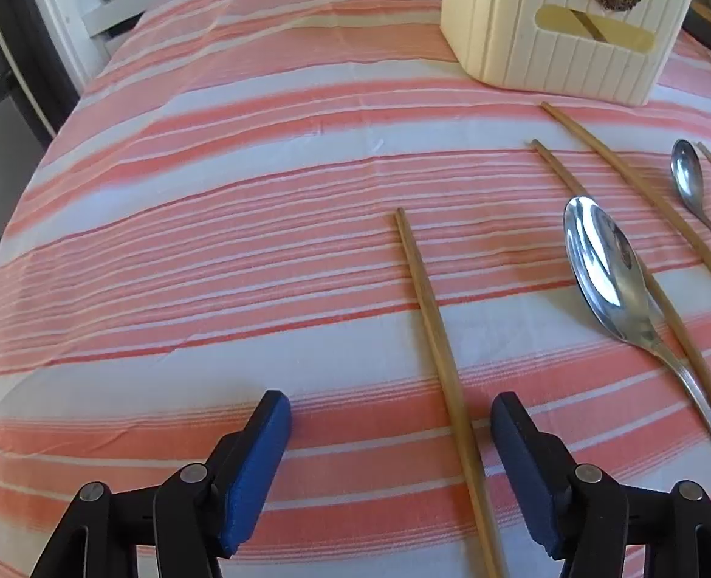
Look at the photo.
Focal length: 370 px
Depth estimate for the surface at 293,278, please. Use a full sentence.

Seen from the camera, the surface at 293,278 lies at a depth of 146mm.

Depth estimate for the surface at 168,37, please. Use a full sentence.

Seen from the camera, the surface at 168,37 lies at a depth of 327mm.

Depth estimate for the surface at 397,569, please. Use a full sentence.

Seen from the camera, the surface at 397,569 lies at a depth of 91mm.

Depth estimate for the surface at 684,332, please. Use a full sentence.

Seen from the camera, the surface at 684,332 lies at a depth of 116mm.

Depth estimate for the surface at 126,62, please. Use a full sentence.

Seen from the camera, the surface at 126,62 lies at a depth of 317mm.

